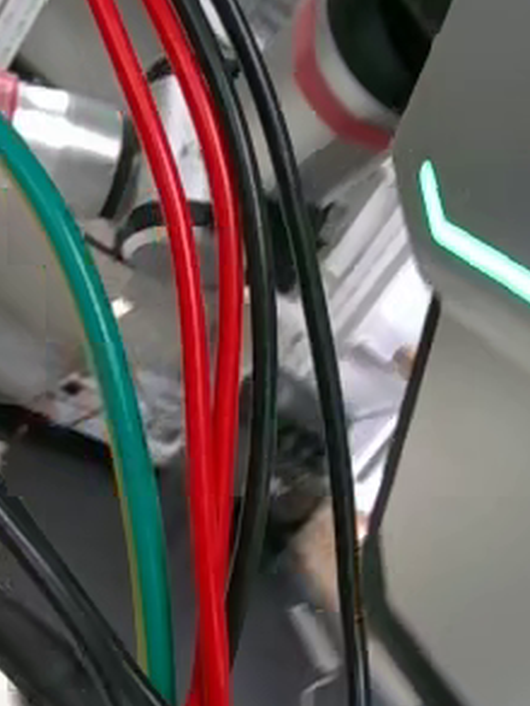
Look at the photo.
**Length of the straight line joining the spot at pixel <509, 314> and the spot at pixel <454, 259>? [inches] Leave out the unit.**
1.3

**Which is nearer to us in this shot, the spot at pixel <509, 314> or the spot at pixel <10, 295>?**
spot at pixel <509, 314>

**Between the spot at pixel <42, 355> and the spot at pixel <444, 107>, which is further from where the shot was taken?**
spot at pixel <42, 355>

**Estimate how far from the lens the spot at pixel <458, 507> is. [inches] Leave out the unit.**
10.5

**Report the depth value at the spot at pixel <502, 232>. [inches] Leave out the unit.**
10.0

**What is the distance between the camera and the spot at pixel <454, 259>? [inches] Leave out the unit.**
10.7

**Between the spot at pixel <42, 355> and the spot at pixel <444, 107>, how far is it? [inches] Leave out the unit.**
84.5

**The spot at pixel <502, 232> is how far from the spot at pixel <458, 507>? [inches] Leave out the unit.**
3.0

